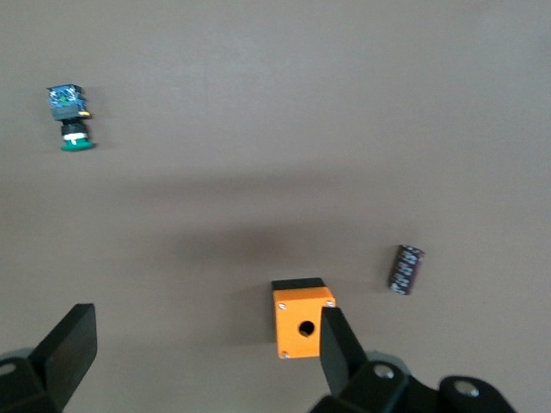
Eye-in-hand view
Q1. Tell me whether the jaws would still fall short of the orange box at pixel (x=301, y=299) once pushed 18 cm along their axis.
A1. Yes

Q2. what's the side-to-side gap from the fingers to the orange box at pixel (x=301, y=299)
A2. 9.3 cm to the right

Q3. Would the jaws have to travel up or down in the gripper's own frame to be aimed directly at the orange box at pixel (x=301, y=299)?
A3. Down

